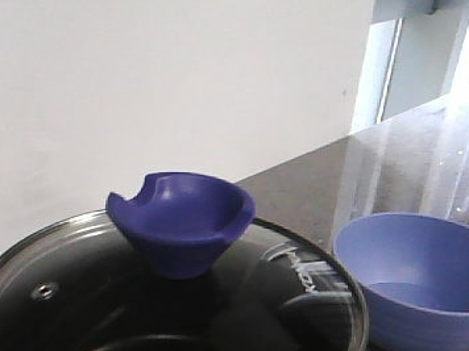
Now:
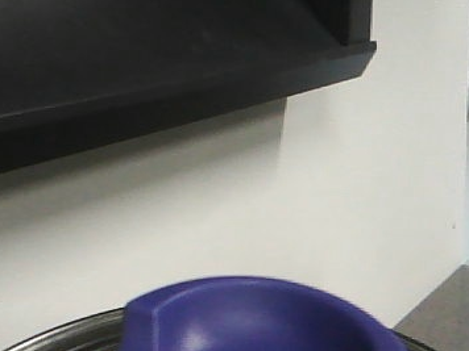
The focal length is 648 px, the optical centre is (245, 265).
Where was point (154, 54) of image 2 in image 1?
out of view
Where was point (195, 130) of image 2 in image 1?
out of view
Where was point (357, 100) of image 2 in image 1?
out of view
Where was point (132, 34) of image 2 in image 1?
out of view
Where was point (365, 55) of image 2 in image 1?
out of view
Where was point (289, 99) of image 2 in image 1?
out of view
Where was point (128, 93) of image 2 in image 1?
out of view
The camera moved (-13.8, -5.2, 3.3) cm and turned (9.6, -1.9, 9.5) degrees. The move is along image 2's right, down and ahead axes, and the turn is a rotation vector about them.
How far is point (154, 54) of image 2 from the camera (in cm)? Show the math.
Same point in image 1: out of view, so can't triangulate
Estimated depth ~ 31.1 cm
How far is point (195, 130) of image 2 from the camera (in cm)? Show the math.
Same point in image 1: out of view, so can't triangulate
Estimated depth ~ 41.8 cm
